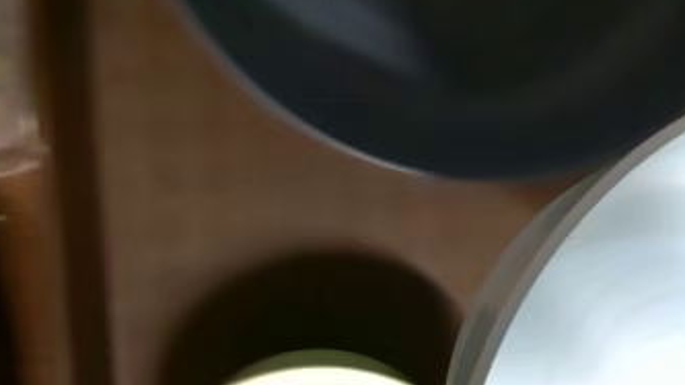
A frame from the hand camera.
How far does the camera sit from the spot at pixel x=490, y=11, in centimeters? 23.1 cm
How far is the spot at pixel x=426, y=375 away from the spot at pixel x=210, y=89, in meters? 0.130 m
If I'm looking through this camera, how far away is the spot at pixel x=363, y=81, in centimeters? 22.3 cm
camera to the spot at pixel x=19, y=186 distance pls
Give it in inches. 9.2 in
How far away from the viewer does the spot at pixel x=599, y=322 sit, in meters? 0.116 m
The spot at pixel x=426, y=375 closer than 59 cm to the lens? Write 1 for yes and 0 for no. 1
